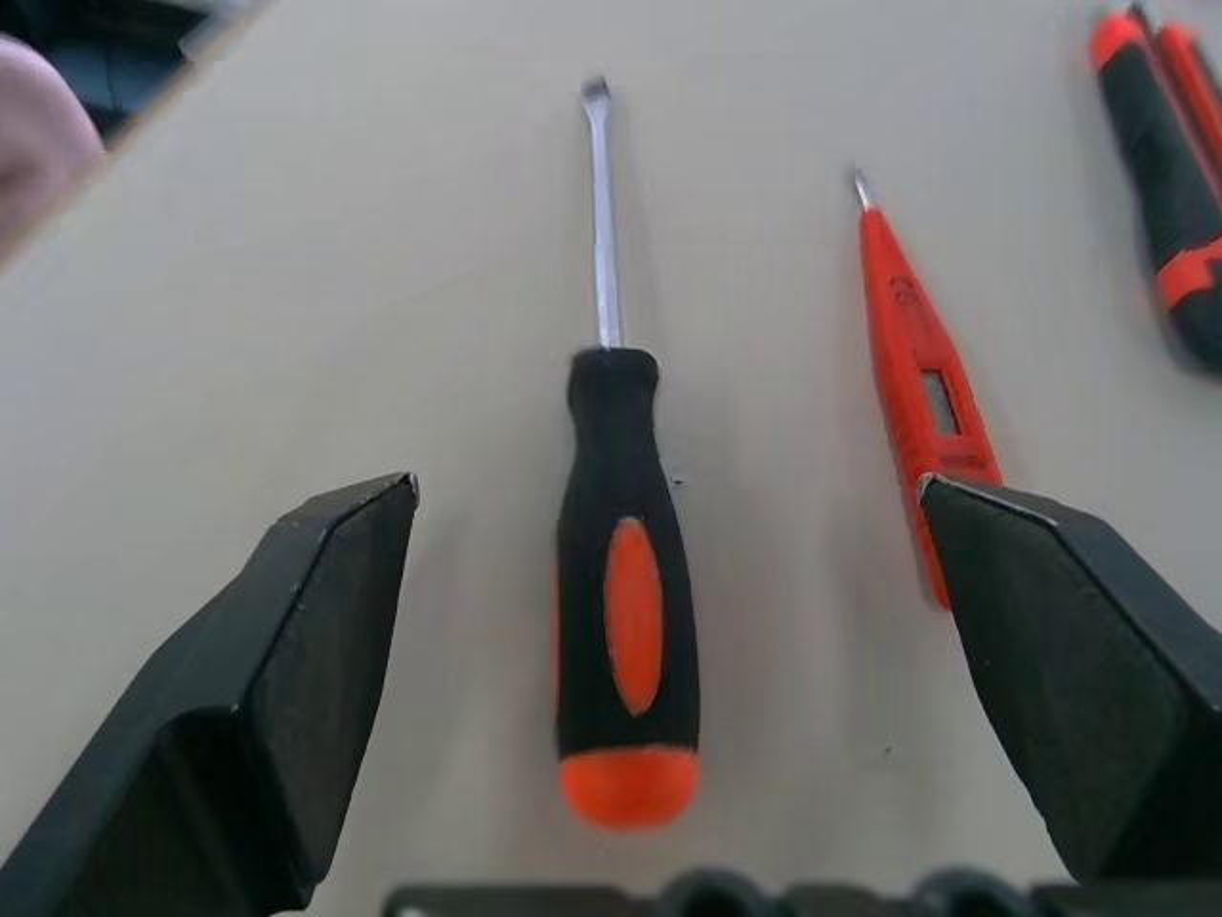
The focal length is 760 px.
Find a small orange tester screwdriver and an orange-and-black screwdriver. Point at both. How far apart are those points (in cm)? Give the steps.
Small orange tester screwdriver: pixel (930, 411), depth: about 15.7 cm
Orange-and-black screwdriver: pixel (625, 625), depth: about 12.0 cm
Difference in the image plane: about 7.4 cm
Depth difference = 15.7 - 12.0 = 3.7 cm
Straight-line distance = sqrt(difference in the image plane^2 + depth difference^2) = sqrt(7.4^2 + 3.7^2) = 8.3 cm
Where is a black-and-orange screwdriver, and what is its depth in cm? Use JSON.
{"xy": [1156, 77], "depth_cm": 22.2}
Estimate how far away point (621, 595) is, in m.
0.12
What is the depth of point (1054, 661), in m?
0.07
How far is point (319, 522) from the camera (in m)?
0.08
